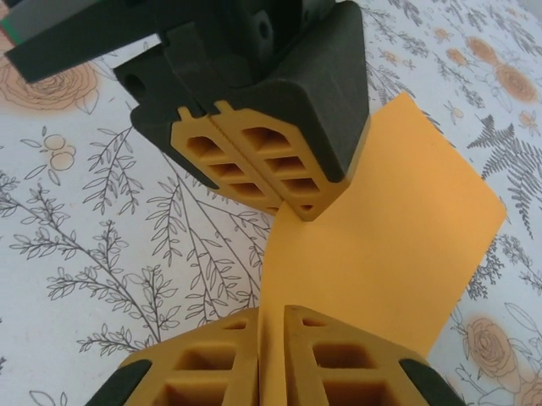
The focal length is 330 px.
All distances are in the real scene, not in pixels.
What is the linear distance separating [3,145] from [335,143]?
0.14 m

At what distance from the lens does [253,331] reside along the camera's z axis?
0.08 m

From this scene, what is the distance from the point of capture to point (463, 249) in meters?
0.18

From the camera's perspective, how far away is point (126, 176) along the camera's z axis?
0.15 metres

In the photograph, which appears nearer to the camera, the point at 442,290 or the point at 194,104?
the point at 194,104

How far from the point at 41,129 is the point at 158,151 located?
0.05 m

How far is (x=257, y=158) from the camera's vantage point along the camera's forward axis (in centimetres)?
9.2

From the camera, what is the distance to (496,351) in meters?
0.16

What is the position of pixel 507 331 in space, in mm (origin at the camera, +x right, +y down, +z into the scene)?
(122, 67, 171)

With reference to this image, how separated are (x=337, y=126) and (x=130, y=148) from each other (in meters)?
0.11

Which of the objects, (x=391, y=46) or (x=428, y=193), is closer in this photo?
(x=428, y=193)

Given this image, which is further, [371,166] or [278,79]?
[371,166]

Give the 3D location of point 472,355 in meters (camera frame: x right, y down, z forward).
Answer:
(0.096, 0.074, 0.159)

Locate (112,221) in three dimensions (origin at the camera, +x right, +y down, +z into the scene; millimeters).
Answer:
(-67, 8, 140)

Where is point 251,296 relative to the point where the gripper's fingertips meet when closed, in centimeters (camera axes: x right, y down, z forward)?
(-0.9, 0.6, 4.9)

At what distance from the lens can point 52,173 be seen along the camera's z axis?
0.14 meters

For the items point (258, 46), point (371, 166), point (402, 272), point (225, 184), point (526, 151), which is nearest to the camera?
point (258, 46)

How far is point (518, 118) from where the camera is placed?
10.18 inches

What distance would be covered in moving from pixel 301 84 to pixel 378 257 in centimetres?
11.0

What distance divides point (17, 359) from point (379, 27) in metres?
0.30

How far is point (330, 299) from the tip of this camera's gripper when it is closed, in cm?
4.7

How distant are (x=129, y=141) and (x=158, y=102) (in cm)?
8.5

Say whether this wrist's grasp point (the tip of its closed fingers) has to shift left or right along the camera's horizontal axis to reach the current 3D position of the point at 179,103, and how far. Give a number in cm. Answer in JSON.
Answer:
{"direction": "left", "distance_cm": 2.3}

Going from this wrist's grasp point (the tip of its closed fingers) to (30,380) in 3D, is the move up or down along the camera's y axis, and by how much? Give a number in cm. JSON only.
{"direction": "down", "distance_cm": 2.5}

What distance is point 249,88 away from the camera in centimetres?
6.9

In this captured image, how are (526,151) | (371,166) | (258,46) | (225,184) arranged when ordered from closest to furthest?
(258,46)
(225,184)
(371,166)
(526,151)

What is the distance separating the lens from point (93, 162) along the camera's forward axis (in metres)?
0.15
